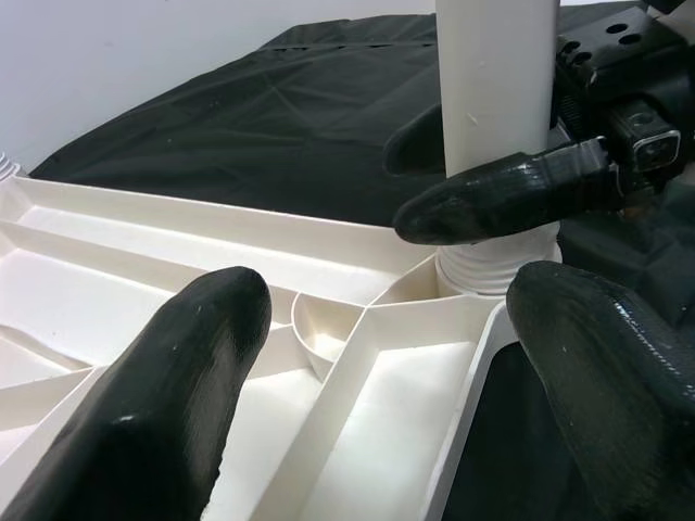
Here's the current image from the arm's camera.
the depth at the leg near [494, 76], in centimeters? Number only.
14.3
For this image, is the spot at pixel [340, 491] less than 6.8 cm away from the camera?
Nope.
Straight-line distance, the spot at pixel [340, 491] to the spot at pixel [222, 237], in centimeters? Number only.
19.5
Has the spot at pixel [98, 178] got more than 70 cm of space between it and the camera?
Nope.
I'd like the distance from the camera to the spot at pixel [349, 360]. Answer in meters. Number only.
0.186
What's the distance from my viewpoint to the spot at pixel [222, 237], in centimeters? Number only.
30.6
